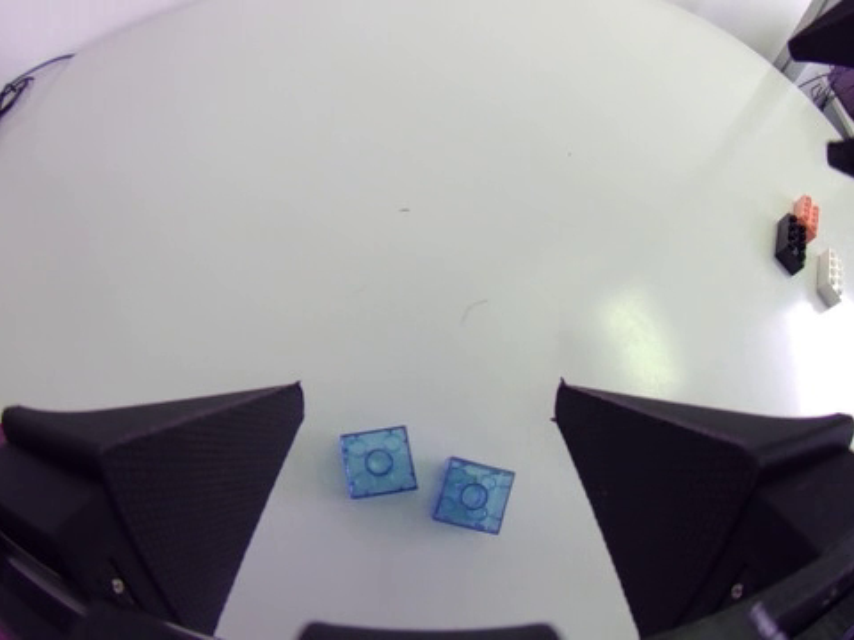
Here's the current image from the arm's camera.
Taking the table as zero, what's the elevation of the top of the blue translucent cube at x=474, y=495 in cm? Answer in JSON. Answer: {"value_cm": 2.3}
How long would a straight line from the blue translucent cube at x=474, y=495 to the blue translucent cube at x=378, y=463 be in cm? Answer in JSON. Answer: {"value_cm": 4.6}
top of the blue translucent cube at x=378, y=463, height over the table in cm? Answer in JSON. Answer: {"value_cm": 2.1}
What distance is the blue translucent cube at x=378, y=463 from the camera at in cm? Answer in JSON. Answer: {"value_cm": 17.0}
